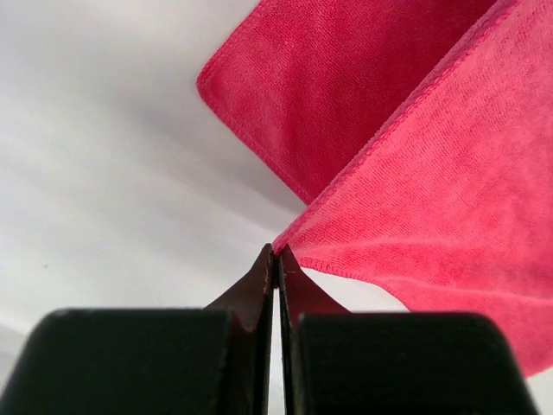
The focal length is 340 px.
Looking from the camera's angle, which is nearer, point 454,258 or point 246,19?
point 246,19

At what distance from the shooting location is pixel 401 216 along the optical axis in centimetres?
19.8

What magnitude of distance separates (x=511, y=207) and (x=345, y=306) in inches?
5.05

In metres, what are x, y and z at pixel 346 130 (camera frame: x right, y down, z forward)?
(0.039, -0.047, 0.199)

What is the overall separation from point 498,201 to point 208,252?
0.196 metres

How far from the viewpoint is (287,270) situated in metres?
0.112

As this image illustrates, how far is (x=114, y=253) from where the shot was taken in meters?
0.260

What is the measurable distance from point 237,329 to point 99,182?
23.1 cm

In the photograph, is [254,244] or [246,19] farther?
[254,244]

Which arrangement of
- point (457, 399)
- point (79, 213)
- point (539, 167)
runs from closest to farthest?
point (457, 399) → point (539, 167) → point (79, 213)

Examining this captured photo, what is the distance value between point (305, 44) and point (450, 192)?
0.392ft

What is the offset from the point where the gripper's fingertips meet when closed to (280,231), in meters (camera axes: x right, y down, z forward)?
(0.002, -0.003, 0.085)

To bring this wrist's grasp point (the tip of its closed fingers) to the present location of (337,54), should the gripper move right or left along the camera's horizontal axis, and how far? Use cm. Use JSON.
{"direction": "right", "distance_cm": 3.4}

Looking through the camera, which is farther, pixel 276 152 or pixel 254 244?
pixel 254 244

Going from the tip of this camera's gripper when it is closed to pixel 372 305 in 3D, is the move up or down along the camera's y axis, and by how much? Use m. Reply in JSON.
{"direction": "down", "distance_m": 0.054}

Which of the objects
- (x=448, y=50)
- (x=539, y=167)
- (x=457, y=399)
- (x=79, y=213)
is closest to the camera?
(x=457, y=399)

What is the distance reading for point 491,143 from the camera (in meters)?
0.188

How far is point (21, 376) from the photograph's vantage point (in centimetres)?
3.2

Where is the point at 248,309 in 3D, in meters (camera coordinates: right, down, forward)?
(-0.007, 0.024, 0.080)

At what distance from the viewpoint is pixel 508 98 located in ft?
0.578

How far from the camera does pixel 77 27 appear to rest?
19.5 centimetres

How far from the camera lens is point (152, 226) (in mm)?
245

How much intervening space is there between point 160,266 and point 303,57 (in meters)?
0.182

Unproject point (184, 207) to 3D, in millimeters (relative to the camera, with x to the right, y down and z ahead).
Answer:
(-66, -2, 235)

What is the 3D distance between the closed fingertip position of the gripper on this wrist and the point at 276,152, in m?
0.080

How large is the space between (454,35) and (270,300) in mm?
165

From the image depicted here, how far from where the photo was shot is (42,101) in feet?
0.709
